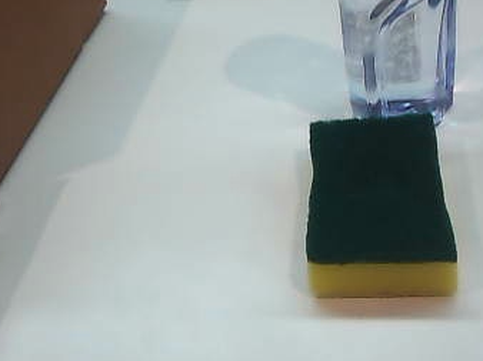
Input: Considering only horizontal position, should the yellow sponge at column 380, row 207 be moved right or left to be centred in the frame?
A: left
B: right
Output: A: left
Input: From this view, does the yellow sponge at column 380, row 207 appear wider than 37 mm?
A: Yes
B: No
Output: A: Yes
